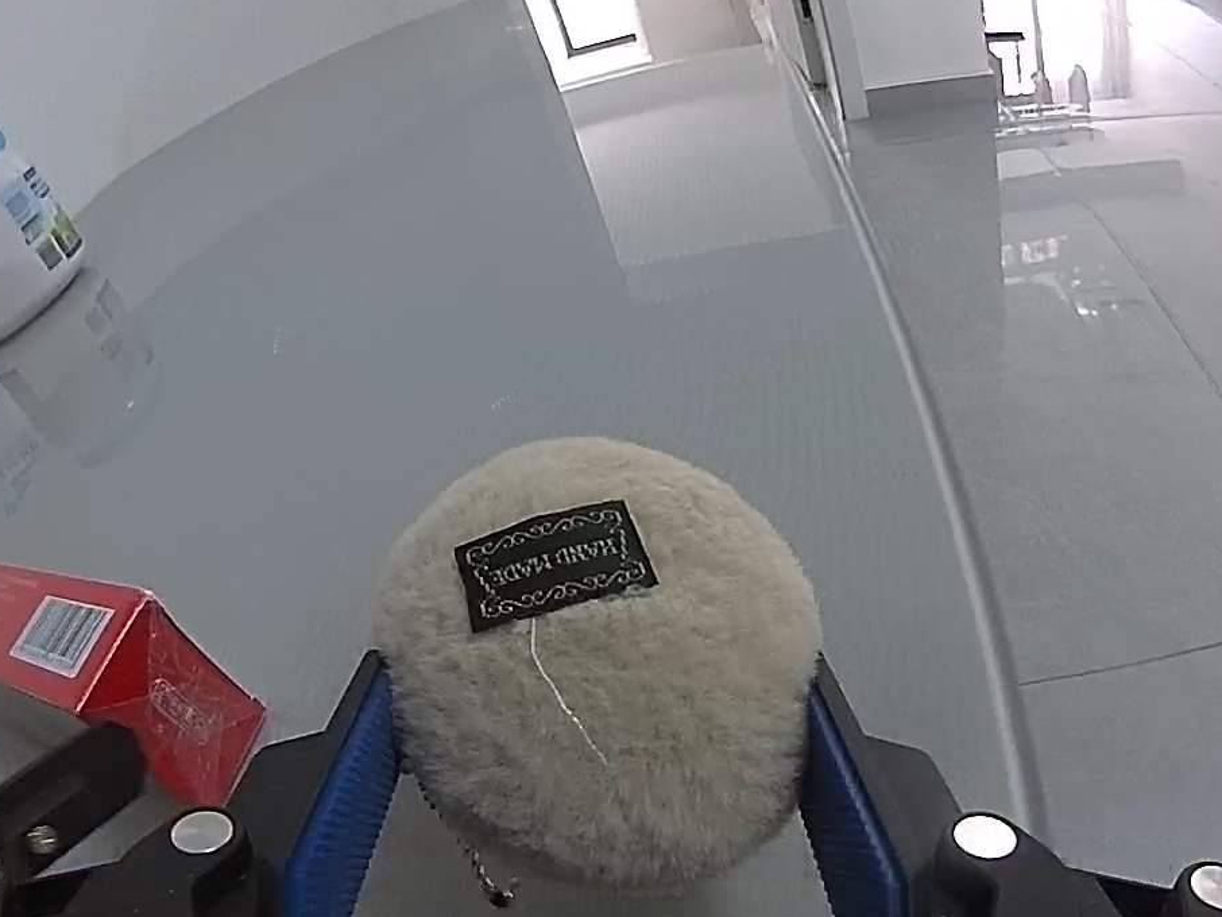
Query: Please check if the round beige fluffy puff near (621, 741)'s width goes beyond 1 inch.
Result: Yep.
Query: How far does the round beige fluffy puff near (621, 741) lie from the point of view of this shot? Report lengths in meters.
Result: 0.096 meters.
